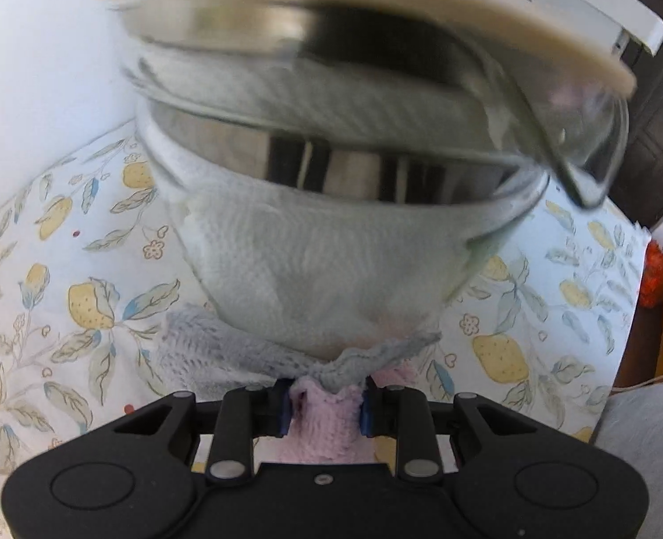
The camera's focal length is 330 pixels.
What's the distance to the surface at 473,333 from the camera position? 20.4 cm
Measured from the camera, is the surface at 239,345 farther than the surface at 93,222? No
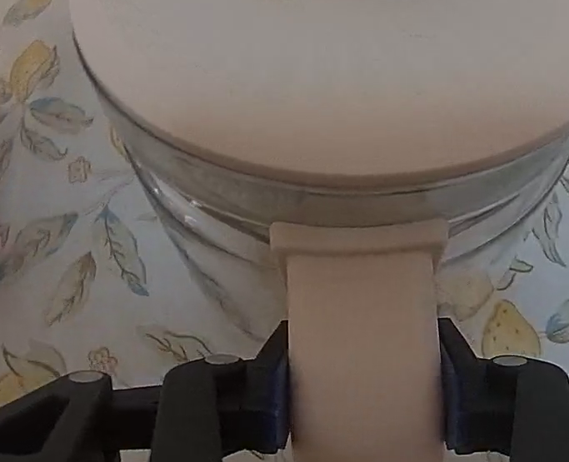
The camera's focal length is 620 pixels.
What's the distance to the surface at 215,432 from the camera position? 8.0 cm
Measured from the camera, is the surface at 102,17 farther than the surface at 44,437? Yes
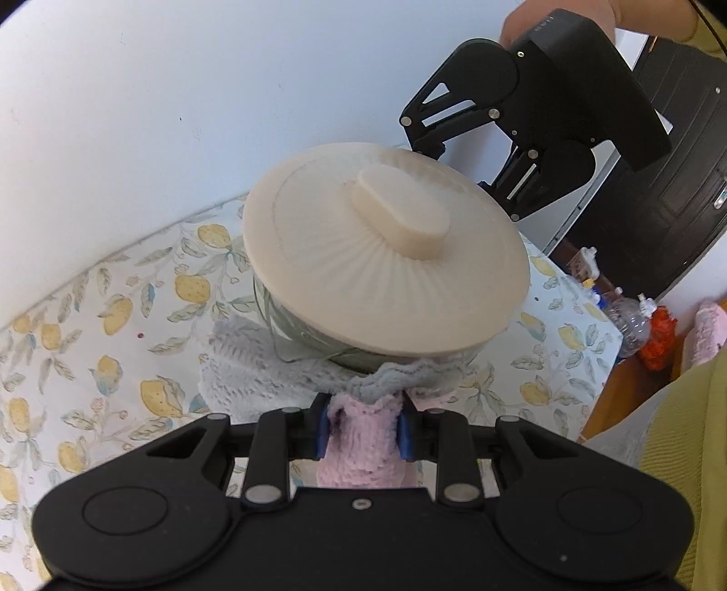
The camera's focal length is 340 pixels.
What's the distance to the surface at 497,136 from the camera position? 75.8 cm
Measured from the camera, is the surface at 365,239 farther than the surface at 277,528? Yes
